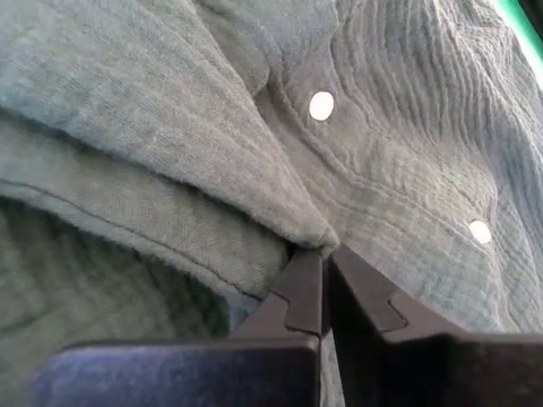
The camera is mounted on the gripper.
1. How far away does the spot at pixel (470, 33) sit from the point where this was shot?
The spot at pixel (470, 33) sits 240 mm from the camera.
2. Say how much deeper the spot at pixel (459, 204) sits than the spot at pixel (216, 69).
With the spot at pixel (216, 69) set to zero depth, the spot at pixel (459, 204) sits at 72 mm.
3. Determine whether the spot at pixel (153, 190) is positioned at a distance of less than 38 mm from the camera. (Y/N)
N
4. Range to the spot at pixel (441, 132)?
From the viewpoint of this photo, the spot at pixel (441, 132) is 193 mm away.
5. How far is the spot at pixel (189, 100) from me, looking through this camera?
The distance between the lens and the spot at pixel (189, 100) is 85 mm.
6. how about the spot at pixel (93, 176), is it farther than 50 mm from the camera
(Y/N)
Y
